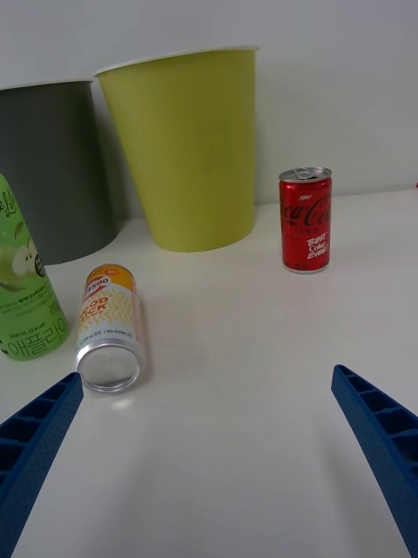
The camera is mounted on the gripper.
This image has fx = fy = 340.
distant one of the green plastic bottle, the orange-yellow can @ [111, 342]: the green plastic bottle
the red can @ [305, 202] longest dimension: 11.1 cm
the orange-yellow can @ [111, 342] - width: 4.9 cm
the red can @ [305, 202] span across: 4.9 cm
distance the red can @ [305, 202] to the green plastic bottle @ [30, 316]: 27.7 cm
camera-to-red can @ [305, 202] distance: 33.6 cm
